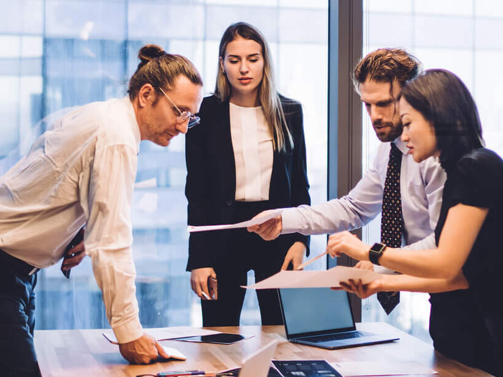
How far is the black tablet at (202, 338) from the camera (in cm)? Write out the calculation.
Endpoints: (169, 338), (245, 338)
Actual span ~ 24.9 cm
Span in pixels = 245 - 169 = 76 px
Focal length ~ 880 px
Distance from the camera = focal length * actual span / span in pixels = 880 * 24.9 / 76 = 288.3 cm
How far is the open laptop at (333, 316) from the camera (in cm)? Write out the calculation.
Endpoints: (286, 338), (398, 338)
Actual span ~ 37.1 cm
Span in pixels = 398 - 286 = 112 px
Distance from the camera = focal length * actual span / span in pixels = 880 * 37.1 / 112 = 291.5 cm
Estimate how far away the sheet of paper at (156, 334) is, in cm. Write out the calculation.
Endpoints: (103, 336), (221, 332)
Actual span ~ 40.0 cm
Span in pixels = sqrt((221 - 103)**2 + (336 - 332)**2) = 118 px
Distance from the camera = focal length * actual span / span in pixels = 880 * 40.0 / 118 = 298.3 cm
